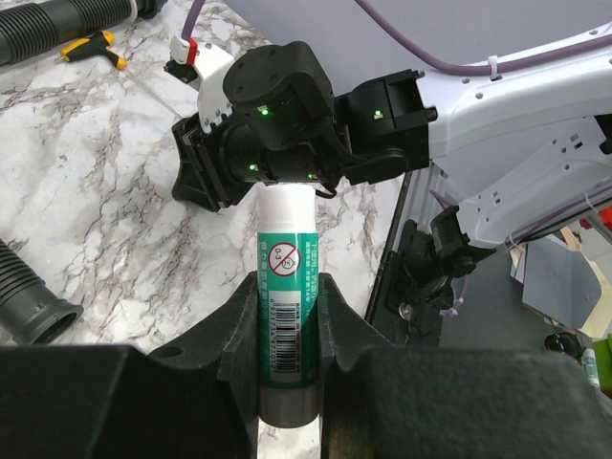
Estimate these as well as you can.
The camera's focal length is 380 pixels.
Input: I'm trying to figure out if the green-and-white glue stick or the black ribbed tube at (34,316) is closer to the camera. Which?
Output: the green-and-white glue stick
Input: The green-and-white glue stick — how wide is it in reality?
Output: about 0.7 inches
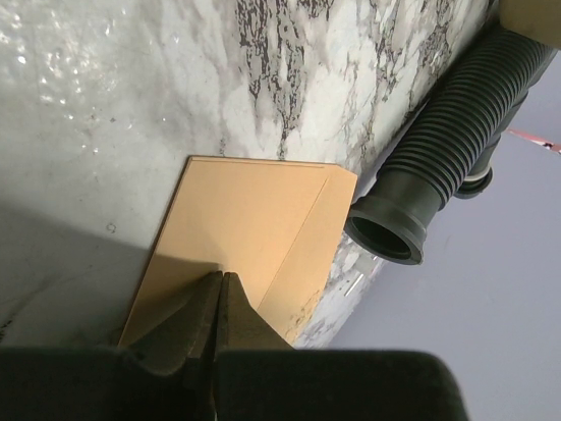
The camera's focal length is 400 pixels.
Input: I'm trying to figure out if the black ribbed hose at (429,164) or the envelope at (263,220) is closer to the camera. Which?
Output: the envelope
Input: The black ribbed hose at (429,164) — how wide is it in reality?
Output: about 1.7 inches
